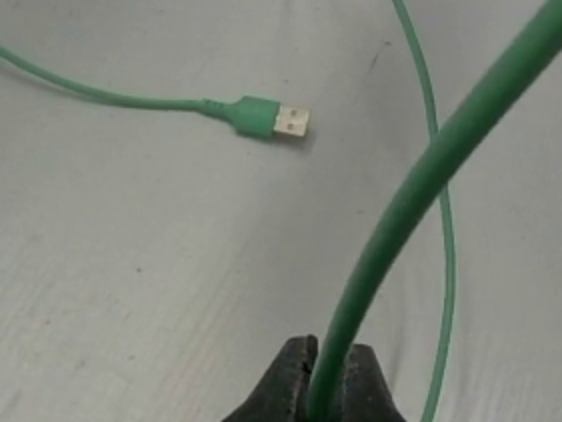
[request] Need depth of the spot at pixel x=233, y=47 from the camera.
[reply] 34.3 centimeters
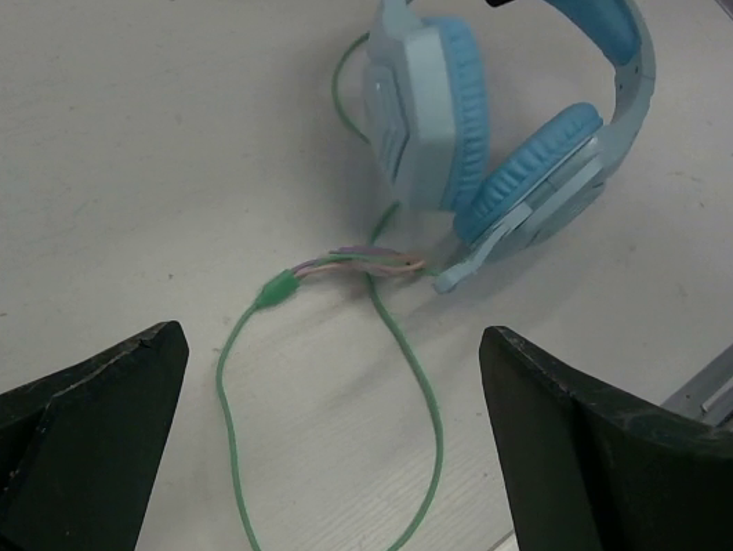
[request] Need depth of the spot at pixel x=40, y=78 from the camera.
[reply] 36.0 centimeters
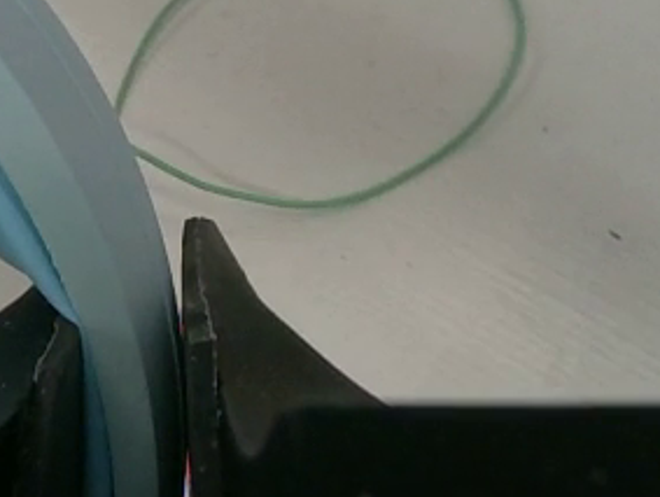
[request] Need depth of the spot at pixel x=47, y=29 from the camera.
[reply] 9.5 centimeters
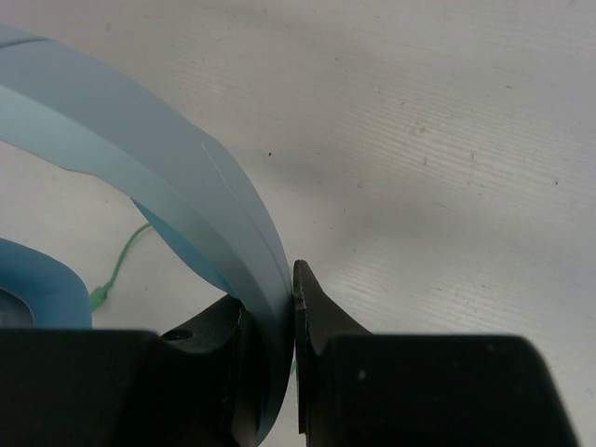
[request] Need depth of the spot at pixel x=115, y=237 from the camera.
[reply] 34.4 centimeters
